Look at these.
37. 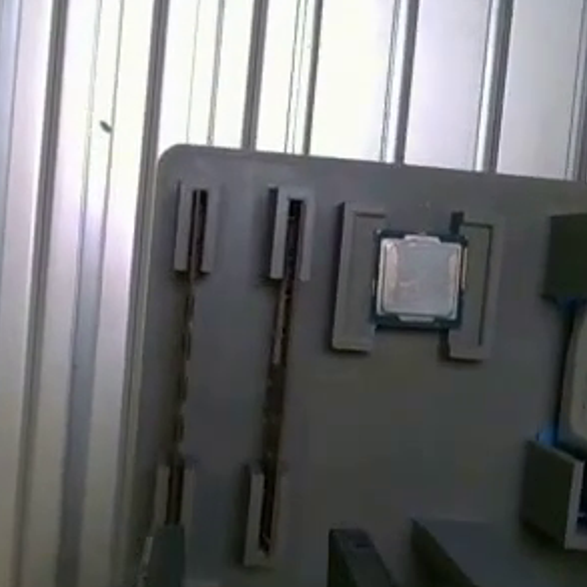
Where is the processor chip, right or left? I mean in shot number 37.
right

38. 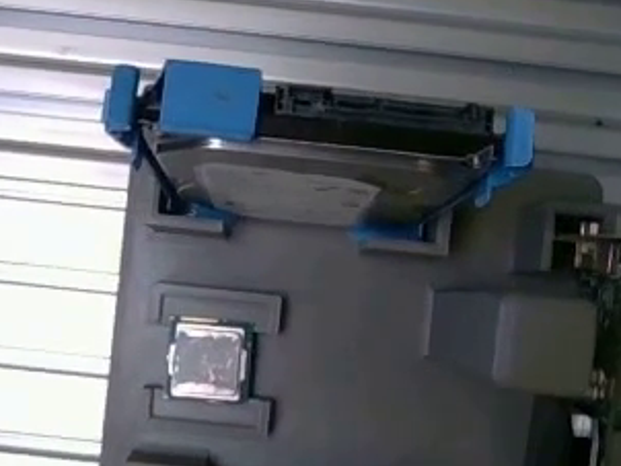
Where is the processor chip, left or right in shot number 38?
left

